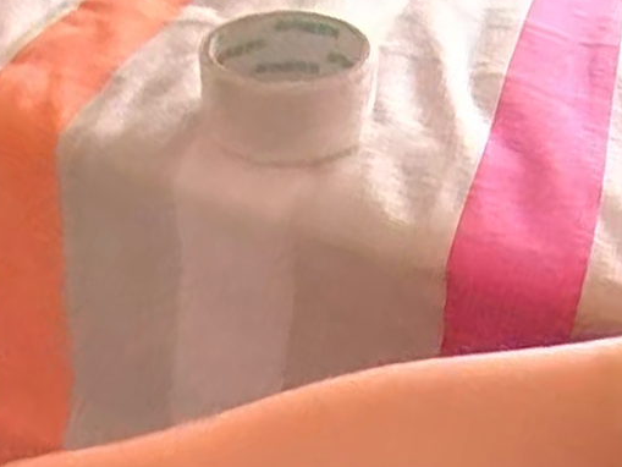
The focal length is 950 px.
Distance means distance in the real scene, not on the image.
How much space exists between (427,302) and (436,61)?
0.162 meters

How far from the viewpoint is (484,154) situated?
0.470 m

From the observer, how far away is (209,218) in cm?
45.6

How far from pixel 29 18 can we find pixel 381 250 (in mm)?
266

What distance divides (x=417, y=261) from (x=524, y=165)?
8.2 cm

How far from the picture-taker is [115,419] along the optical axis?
0.549 meters

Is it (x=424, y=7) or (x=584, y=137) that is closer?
(x=584, y=137)

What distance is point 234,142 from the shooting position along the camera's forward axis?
0.458 m

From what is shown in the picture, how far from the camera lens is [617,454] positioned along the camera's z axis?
0.934 ft

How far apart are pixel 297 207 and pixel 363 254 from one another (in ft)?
0.123

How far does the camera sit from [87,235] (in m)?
0.493

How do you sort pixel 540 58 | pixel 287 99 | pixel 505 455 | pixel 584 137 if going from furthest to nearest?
pixel 540 58
pixel 584 137
pixel 287 99
pixel 505 455

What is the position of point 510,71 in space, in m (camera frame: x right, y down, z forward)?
(0.111, -0.090, 0.531)

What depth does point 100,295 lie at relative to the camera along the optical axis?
510mm

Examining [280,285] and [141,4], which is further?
[141,4]

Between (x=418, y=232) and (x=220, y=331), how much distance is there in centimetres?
12.9

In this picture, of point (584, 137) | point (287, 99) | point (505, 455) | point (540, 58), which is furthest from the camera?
point (540, 58)

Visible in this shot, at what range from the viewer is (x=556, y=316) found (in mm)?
419

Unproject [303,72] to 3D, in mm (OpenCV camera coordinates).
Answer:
(-4, -86, 506)

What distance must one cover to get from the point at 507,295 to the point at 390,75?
156 millimetres

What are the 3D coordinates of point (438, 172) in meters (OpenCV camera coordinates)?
(0.061, -0.029, 0.457)

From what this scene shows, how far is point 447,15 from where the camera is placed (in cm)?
59.2
